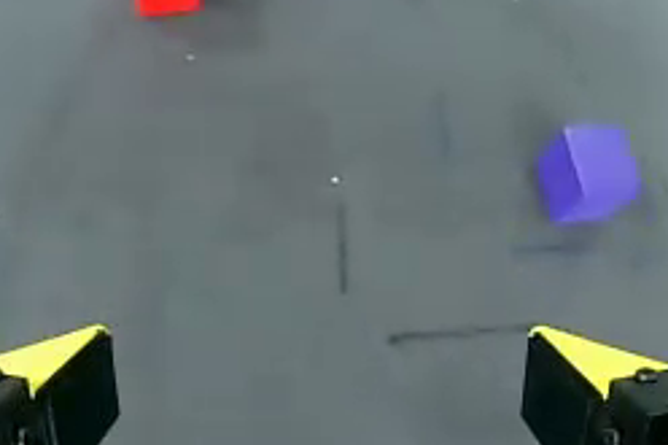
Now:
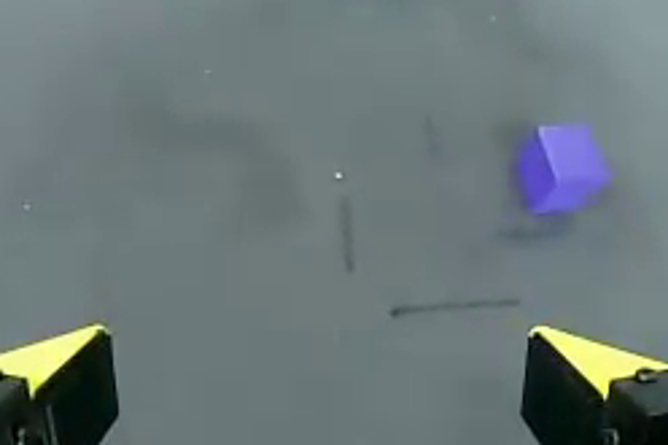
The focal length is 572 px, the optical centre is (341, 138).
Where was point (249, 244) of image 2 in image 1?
[237, 250]
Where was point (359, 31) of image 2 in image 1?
[366, 10]
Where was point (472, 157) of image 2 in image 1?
[487, 152]
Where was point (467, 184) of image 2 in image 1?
[480, 183]
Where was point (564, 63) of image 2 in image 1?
[590, 46]
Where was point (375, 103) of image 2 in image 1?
[382, 91]
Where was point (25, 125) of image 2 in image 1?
[5, 118]
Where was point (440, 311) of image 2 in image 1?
[445, 327]
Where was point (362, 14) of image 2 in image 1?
out of view
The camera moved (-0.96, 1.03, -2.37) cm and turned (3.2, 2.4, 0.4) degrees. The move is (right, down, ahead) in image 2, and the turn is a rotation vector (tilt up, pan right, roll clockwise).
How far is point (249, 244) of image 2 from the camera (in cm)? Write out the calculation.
Same point in image 1: (237, 250)
Lens distortion: small
Corrected for the turn = (237, 250) rotated by (-3.2, -2.4, -0.4) degrees = (211, 286)
Disparity in y = 286 - 244 = 42 px
Pixels from centre = 286 - 138 = 148 px
Depth = (focal length * move down - pixels from centre * move ahead) / disparity = (572 * 1.03 - 148 * (-2.37)) / 42 = (589.16 - (-350.76)) / 42 = 939.92 / 42 = 22.4 cm
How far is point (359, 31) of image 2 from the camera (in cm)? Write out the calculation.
Same point in image 1: (366, 10)
Lens distortion: small
Corrected for the turn = (366, 10) rotated by (-3.2, -2.4, -0.4) degrees = (341, 43)
Disparity in x = 341 - 359 = -18 px
Pixels from centre = 341 - 341 = 0 px
Depth = (focal length * move right - pixels from centre * move ahead) / disparity = (572 * (-0.96) - 0 * (-2.37)) / (-18) = (-549.12 - 0) / (-18) = -549.12 / (-18) = 30.5 cm
